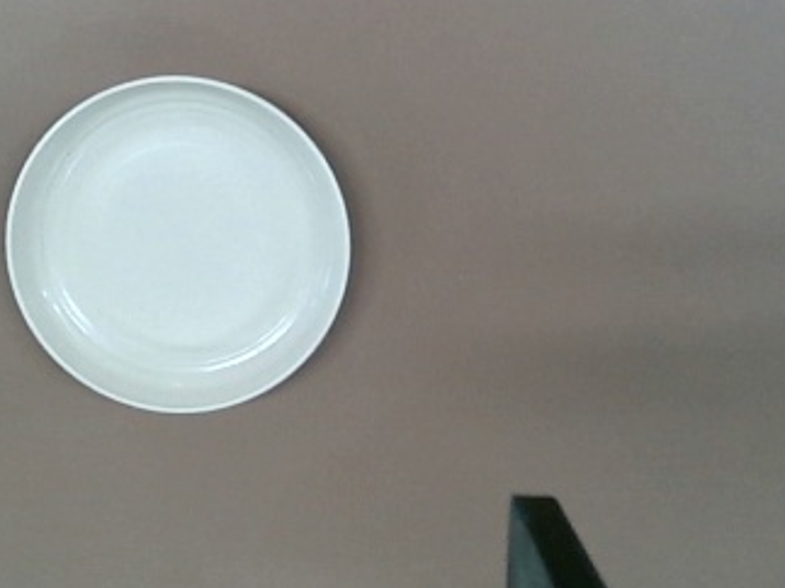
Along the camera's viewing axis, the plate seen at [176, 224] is 56 cm out.
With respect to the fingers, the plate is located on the left.
